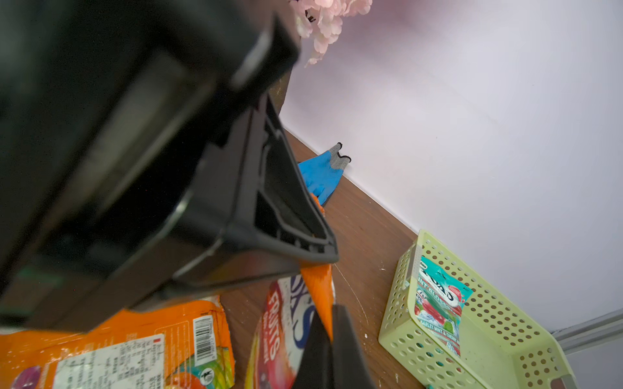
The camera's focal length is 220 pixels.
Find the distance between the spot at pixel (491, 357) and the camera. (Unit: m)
0.410

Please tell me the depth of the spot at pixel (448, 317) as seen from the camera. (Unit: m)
0.375

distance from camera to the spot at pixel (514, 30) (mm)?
390

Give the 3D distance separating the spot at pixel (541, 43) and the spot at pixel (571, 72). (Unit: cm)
6.9

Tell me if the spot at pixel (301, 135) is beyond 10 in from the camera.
Yes

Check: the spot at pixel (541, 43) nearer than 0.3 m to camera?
No

